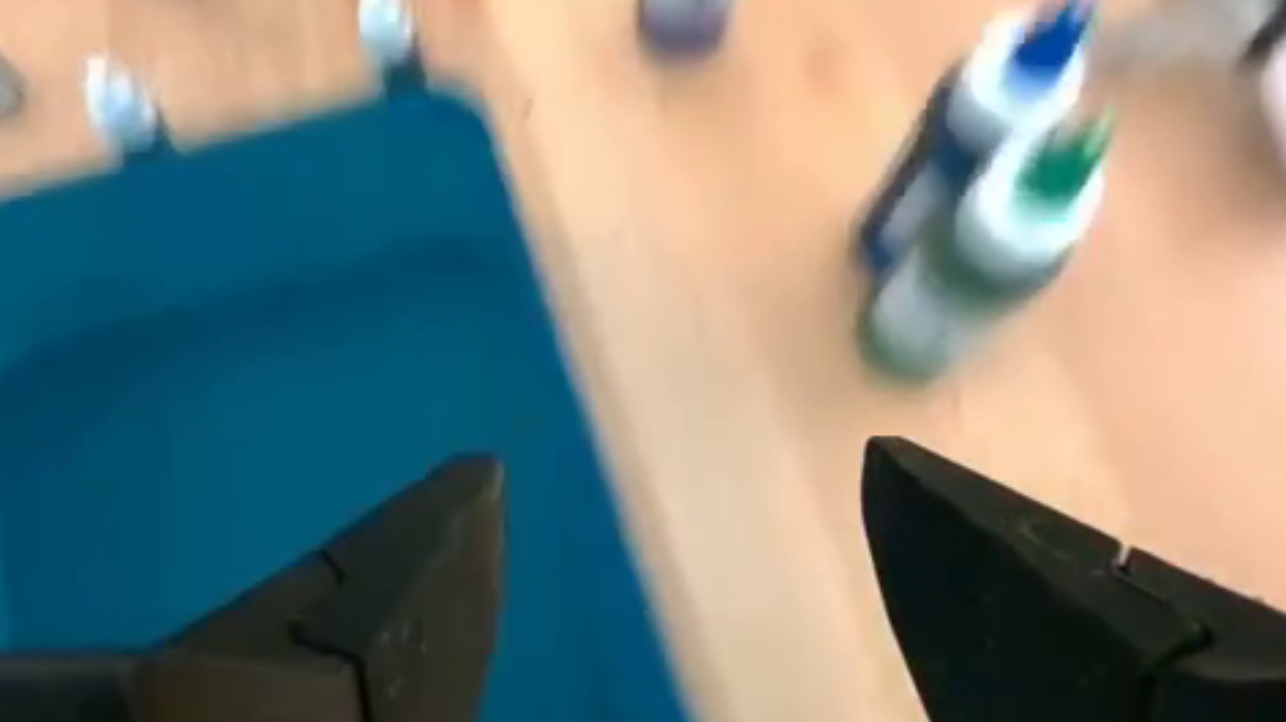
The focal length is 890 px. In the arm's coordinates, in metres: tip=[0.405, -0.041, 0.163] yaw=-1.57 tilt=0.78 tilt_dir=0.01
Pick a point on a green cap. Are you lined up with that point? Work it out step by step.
Green cap: at (1063, 164)
Spot straight below the gripper: (637, 610)
Gap right in the picture ≈ 0.096 m
Gap up in the picture ≈ 0.088 m
Picture right, in the arm's axes = (cos(yaw), sin(yaw)) = (cos(-1.57), sin(-1.57)) = (0.001, -1.000)
Picture up, in the arm's axes = (-sin(yaw), cos(yaw)) = (1.000, 0.001)
Move = gap right * picture right + gap up * picture up = 0.096 * (0.001, -1.000) + 0.088 * (1.000, 0.001) = (0.088, -0.096) m
Goal = tip + move = (0.405, -0.041) + (0.088, -0.096) = (0.493, -0.137) m
Distance to move = sqrt(0.088^2 + (-0.096)^2) = 0.130 m
Lined up (within 0.02 m)? 0.130 >= 0.02, so no
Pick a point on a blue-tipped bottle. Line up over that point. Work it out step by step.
Blue-tipped bottle: at (1009, 93)
Spot straight below the gripper: (637, 610)
Gap right in the picture ≈ 0.091 m
Gap up in the picture ≈ 0.115 m
Picture right, in the arm's axes = (cos(yaw), sin(yaw)) = (cos(-1.57), sin(-1.57)) = (0.001, -1.000)
Picture up, in the arm's axes = (-sin(yaw), cos(yaw)) = (1.000, 0.001)
Move = gap right * picture right + gap up * picture up = 0.091 * (0.001, -1.000) + 0.115 * (1.000, 0.001) = (0.115, -0.091) m
Goal = tip + move = (0.405, -0.041) + (0.115, -0.091) = (0.520, -0.132) m
Distance to move = sqrt(0.115^2 + (-0.091)^2) = 0.147 m
Lined up before moving (within 0.02 m)? 0.147 >= 0.02, so no
